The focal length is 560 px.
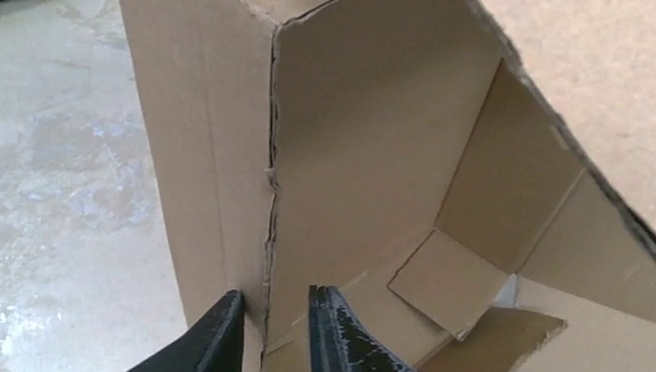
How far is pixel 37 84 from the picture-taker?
349 millimetres

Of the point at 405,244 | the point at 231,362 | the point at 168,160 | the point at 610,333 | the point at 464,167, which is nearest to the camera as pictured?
the point at 231,362

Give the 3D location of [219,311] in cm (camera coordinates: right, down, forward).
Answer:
(-2.5, 2.8, 12.6)

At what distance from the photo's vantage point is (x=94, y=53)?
37.1cm

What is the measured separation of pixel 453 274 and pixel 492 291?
0.082ft

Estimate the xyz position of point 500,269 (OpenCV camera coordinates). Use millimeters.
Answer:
(101, 49, 330)

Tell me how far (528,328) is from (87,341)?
0.819 ft

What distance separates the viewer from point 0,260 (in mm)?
293

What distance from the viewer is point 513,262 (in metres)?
0.325

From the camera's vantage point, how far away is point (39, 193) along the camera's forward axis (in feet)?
1.038

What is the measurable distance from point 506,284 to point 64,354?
0.841ft

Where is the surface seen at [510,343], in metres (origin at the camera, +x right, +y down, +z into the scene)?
(0.105, 0.092, 0.326)

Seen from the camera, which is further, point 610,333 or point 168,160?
point 610,333

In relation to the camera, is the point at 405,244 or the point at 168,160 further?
the point at 405,244

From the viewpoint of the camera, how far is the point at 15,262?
0.968ft

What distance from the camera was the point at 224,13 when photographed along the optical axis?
0.107 meters

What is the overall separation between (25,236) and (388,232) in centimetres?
19.8

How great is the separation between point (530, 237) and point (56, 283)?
258 mm

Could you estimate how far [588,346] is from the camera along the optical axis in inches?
13.70

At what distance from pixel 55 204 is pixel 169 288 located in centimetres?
8.1

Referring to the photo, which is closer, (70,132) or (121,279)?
(121,279)

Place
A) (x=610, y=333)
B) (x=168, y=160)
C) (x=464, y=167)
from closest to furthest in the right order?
(x=168, y=160), (x=464, y=167), (x=610, y=333)

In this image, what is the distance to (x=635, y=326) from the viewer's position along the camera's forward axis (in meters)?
0.350
